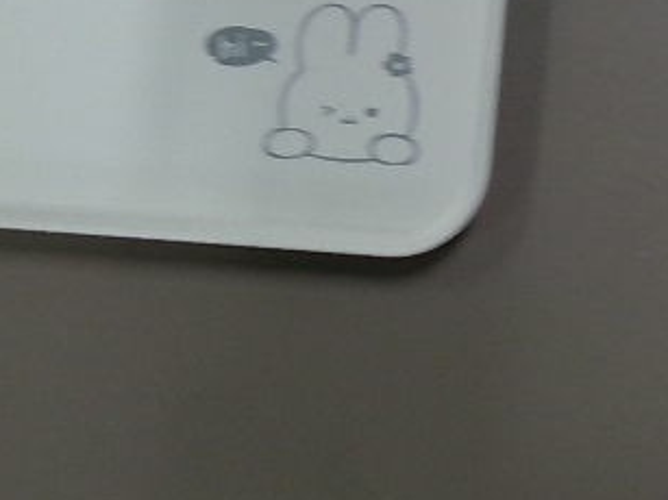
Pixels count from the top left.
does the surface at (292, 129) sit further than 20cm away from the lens Yes.
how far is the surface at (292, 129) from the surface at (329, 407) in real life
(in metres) 0.107m.
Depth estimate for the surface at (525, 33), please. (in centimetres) 37.6cm.
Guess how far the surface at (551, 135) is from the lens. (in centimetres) 37.0cm.
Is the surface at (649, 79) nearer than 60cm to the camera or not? Yes.
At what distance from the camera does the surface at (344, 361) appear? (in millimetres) 381mm.
